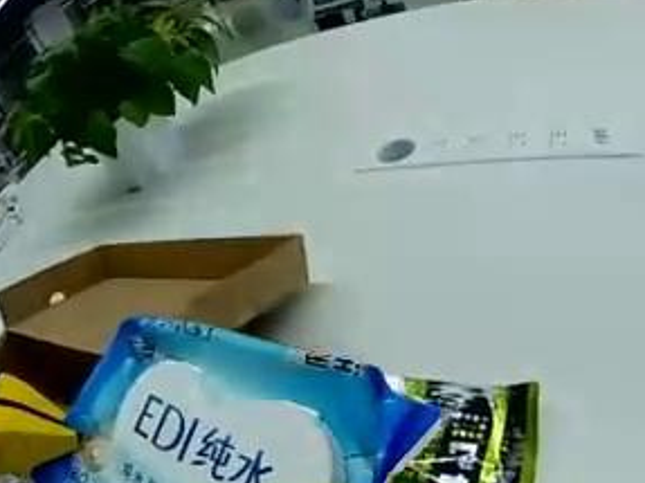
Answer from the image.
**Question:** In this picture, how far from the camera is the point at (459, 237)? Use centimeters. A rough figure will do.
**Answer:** 36 centimeters

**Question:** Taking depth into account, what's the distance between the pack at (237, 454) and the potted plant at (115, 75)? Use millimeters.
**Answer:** 639 millimeters

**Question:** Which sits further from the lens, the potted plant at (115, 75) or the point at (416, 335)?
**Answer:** The potted plant at (115, 75)

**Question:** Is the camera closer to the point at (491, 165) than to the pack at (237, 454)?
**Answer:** No

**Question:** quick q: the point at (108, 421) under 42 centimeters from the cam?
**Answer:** Yes

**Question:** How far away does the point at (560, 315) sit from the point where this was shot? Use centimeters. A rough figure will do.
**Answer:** 27 centimeters

